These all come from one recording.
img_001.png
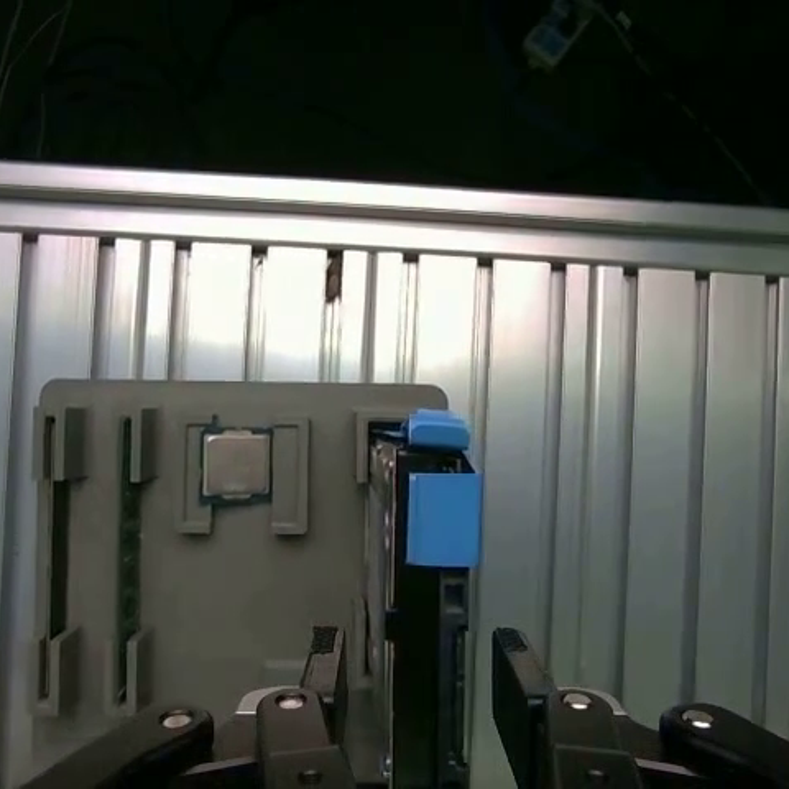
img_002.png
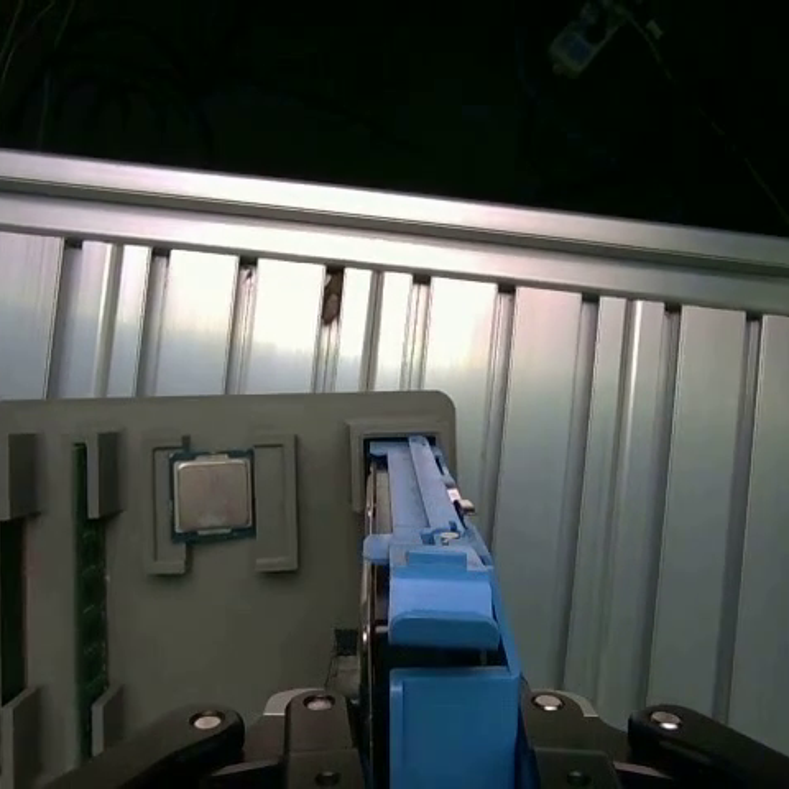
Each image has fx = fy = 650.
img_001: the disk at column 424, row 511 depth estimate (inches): 7.1
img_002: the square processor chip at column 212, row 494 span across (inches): 1.3
